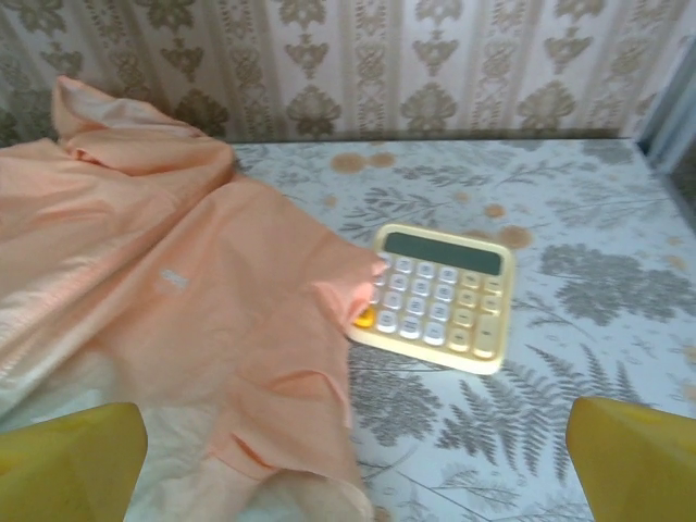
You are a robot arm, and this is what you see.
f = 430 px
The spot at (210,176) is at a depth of 42.1 cm.
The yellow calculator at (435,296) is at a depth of 33.9 cm.
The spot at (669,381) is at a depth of 31.3 cm.
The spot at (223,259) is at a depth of 36.5 cm.
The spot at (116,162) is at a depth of 40.5 cm.
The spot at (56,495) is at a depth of 6.8 cm.
